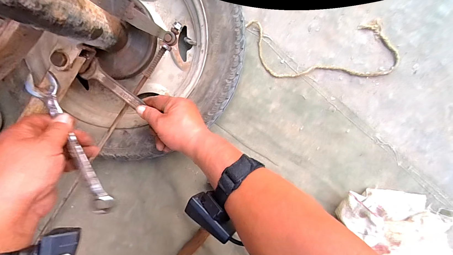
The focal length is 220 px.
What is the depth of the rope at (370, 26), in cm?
44.6
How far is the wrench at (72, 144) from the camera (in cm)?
29.0
